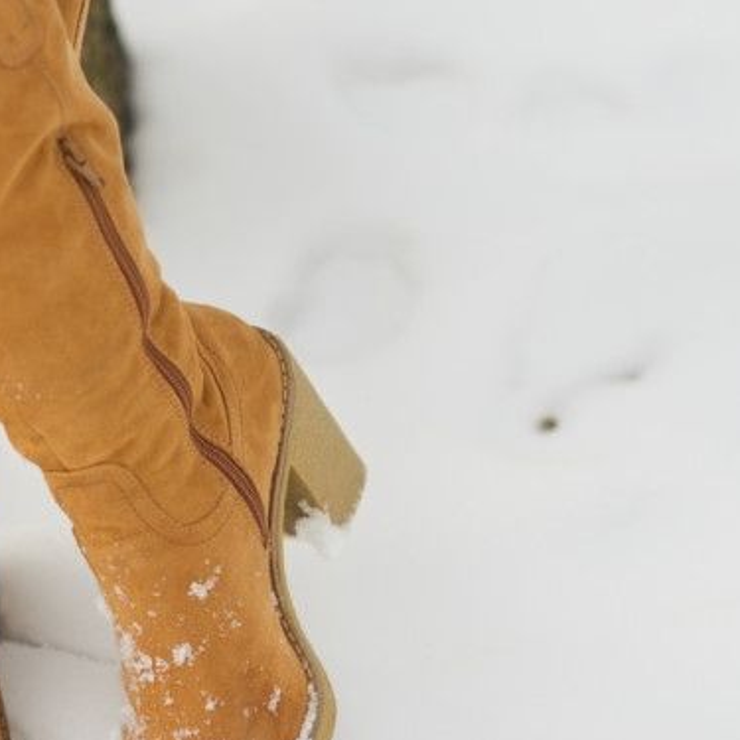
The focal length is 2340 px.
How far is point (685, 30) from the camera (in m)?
1.194
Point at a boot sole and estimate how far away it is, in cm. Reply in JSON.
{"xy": [291, 502], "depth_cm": 101.7}
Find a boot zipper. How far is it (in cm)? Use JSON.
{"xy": [147, 318], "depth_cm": 86.2}
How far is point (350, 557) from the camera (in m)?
1.055
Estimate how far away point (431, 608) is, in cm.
103.0
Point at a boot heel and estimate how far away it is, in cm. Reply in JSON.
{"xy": [318, 458], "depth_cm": 99.8}
